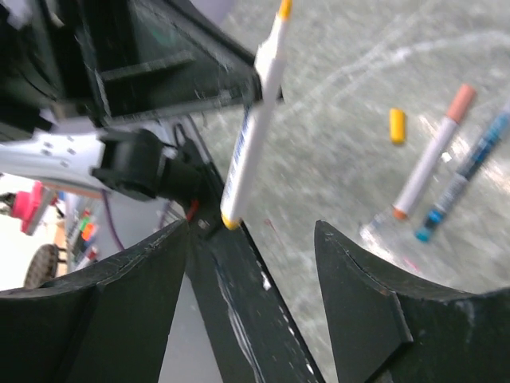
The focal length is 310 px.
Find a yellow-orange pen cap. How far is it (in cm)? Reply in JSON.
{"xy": [457, 109], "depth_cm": 25.6}
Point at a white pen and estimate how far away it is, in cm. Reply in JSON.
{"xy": [269, 59], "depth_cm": 12.4}
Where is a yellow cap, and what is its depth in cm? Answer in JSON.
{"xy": [285, 15], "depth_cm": 12.0}
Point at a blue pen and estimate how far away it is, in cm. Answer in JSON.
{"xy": [498, 128], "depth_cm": 23.5}
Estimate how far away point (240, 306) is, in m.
0.374
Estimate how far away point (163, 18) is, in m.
0.139
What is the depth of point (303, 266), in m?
0.332
